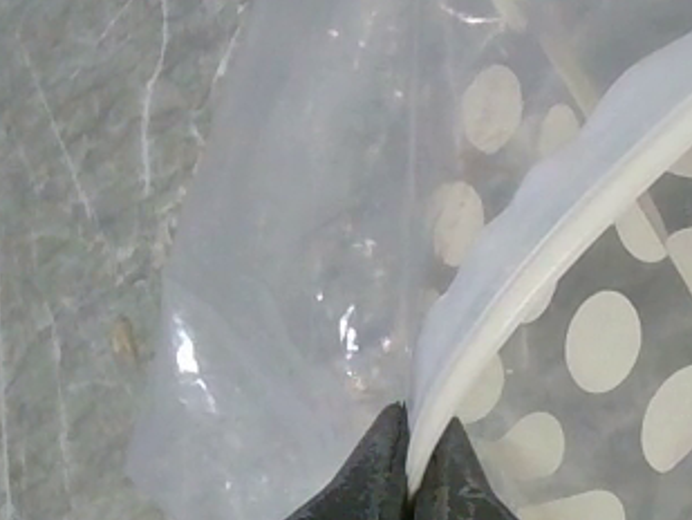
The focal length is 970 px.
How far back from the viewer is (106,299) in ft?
1.445

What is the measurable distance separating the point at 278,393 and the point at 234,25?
149mm

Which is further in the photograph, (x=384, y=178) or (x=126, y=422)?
(x=126, y=422)

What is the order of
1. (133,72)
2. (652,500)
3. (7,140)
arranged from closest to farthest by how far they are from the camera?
(652,500), (133,72), (7,140)

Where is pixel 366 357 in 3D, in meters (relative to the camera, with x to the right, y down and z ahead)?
(0.009, 0.039, 0.388)

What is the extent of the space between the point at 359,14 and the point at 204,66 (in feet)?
0.244

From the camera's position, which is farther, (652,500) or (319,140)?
(319,140)

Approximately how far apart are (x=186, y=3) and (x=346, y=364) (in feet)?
0.520

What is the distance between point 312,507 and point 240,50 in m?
0.313

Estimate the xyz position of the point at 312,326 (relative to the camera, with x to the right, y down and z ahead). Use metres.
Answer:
(-0.012, 0.027, 0.399)

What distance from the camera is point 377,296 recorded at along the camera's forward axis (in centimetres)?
38.4

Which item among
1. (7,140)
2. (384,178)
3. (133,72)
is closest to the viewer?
(384,178)

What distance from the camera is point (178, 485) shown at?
1.407 ft

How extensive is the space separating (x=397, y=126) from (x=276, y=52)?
57mm

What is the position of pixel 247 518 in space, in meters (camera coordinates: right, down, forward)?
(-0.040, 0.109, 0.409)

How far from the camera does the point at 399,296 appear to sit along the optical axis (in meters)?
0.379

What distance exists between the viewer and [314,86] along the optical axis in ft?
1.237

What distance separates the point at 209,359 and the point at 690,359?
19.8 centimetres

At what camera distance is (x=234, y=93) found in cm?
39.5

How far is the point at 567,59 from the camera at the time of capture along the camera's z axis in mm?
328

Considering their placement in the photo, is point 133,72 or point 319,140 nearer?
point 319,140

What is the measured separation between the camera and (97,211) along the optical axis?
439 mm

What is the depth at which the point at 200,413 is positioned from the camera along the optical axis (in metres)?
0.420
